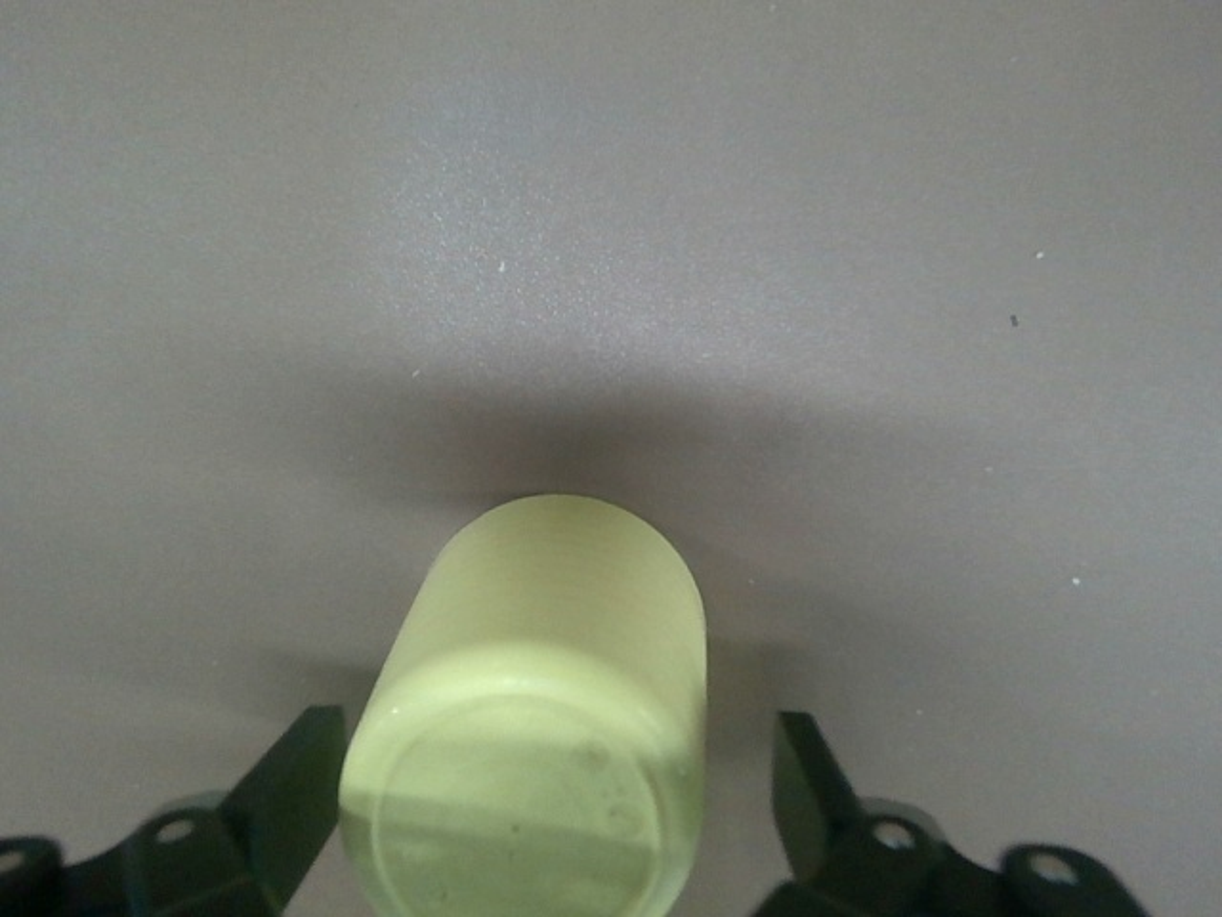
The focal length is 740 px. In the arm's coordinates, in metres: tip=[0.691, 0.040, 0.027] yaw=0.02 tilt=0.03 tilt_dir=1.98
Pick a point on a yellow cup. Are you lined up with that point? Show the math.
Yellow cup: at (524, 768)
Spot straight below the gripper: (567, 730)
Offset right in the picture ≈ -0.002 m
Offset up in the picture ≈ 0.019 m, ignoring height (the point only appears below the landing spot because of the viewpoint)
Picture right, in the arm's axes = (cos(yaw), sin(yaw)) = (cos(0.02), sin(0.02)) = (1.000, 0.020)
Picture up, in the arm's axes = (-sin(yaw), cos(yaw)) = (-0.020, 1.000)
Move = offset right × picture right + offset up × picture up = -0.002 × (1.000, 0.020) + 0.019 × (-0.020, 1.000) = (-0.002, 0.019) m
Target = tip + move = (0.691, 0.040) + (-0.002, 0.019) = (0.689, 0.059) m
Distance to move = √((-0.002)² + 0.019²) = 0.019 m
Lined up (within 0.02 m)? 0.019 < 0.02, so yes
